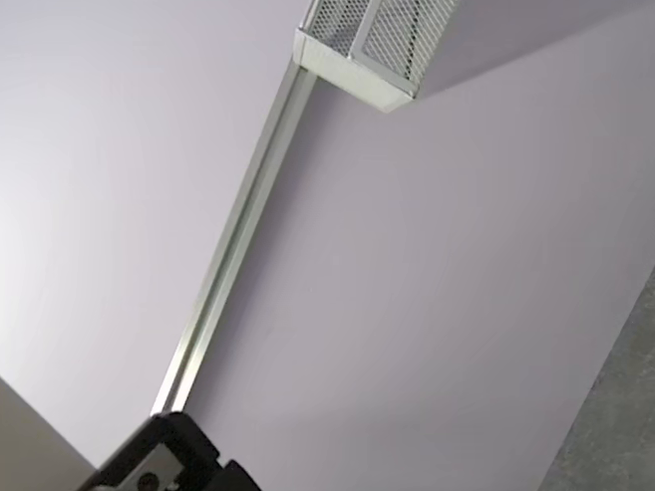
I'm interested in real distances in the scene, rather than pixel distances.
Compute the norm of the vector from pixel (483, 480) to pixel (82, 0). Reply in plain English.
The direct distance between pixel (483, 480) and pixel (82, 0) works out to 59.7 cm.
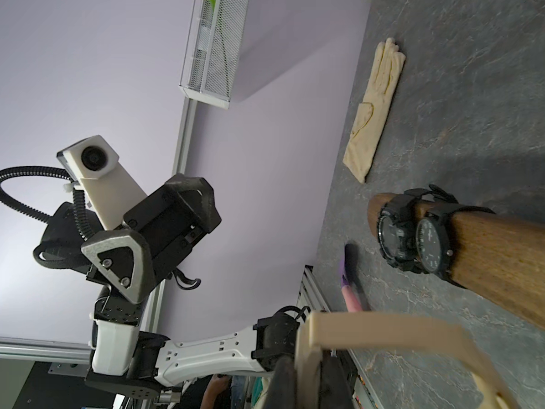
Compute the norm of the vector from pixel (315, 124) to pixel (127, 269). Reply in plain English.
The direct distance between pixel (315, 124) and pixel (127, 269) works out to 62.2 cm.
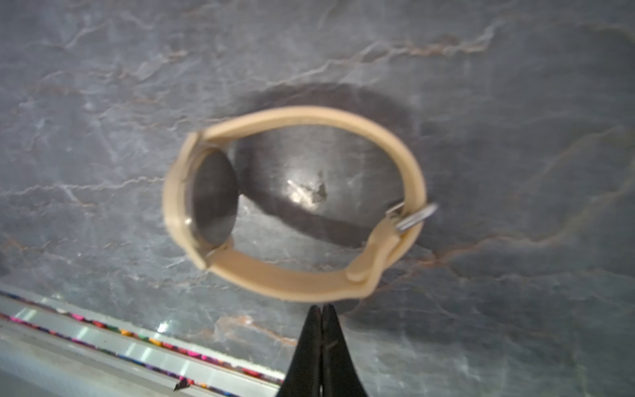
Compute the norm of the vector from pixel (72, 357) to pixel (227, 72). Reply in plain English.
The direct distance between pixel (72, 357) and pixel (227, 72) works out to 27.2 cm.
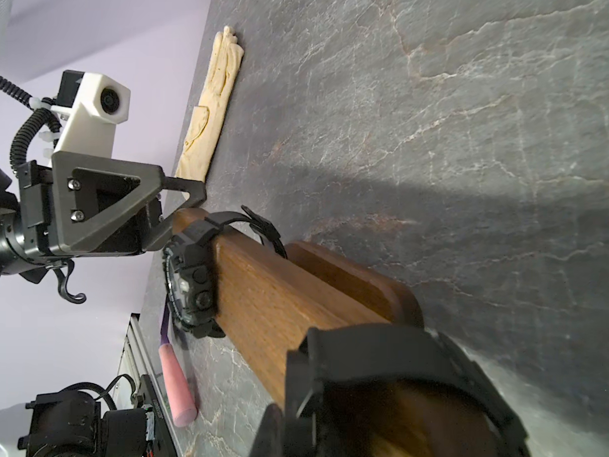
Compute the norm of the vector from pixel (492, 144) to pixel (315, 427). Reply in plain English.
The direct distance between pixel (492, 144) and pixel (315, 427) works out to 14.7 cm.
